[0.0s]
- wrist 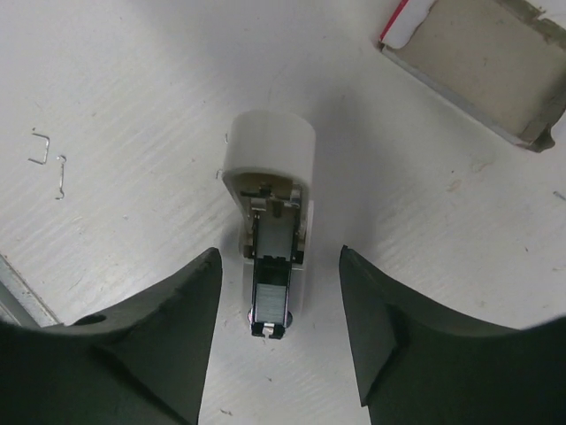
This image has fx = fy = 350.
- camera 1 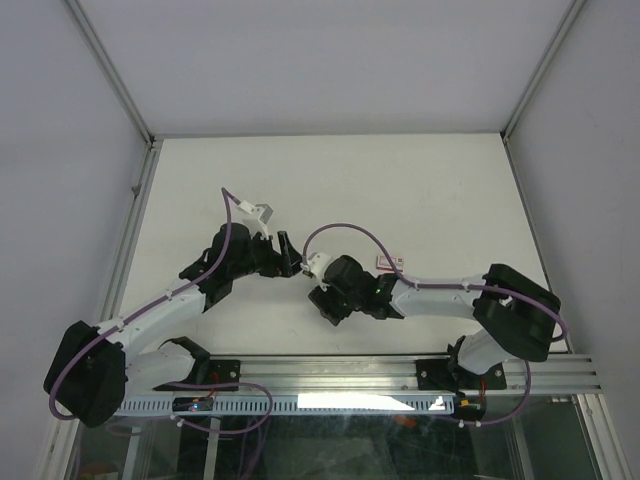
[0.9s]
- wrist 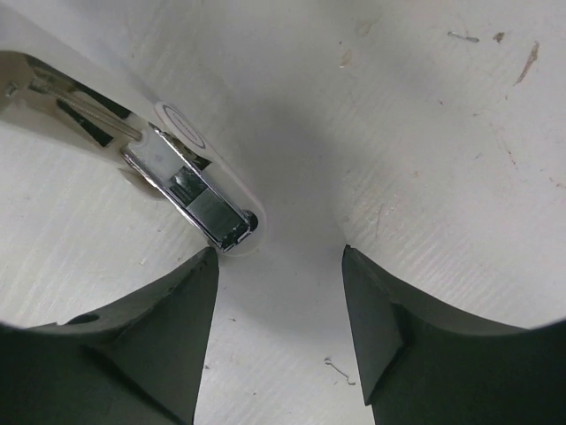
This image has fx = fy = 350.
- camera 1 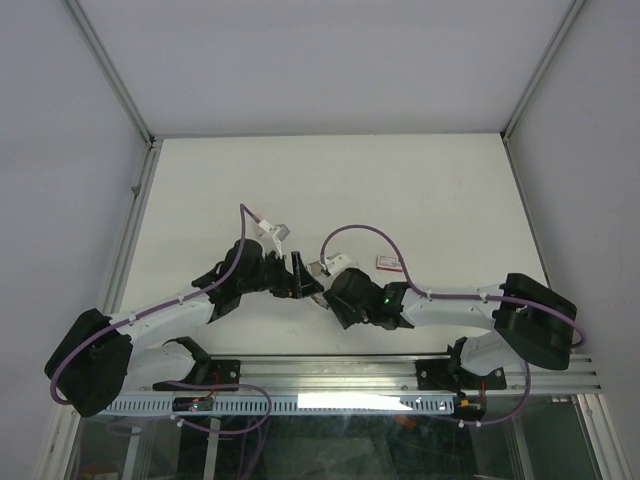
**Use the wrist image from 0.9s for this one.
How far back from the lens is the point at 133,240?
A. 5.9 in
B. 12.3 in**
A

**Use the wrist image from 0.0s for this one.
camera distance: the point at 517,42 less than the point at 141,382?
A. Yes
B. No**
B

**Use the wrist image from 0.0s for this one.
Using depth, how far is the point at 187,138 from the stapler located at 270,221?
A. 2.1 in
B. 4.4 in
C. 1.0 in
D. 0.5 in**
A

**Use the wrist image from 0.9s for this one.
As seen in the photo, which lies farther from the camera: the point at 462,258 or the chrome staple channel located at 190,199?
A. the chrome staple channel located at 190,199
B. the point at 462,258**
B

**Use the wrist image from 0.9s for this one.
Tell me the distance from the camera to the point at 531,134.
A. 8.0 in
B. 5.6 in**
B

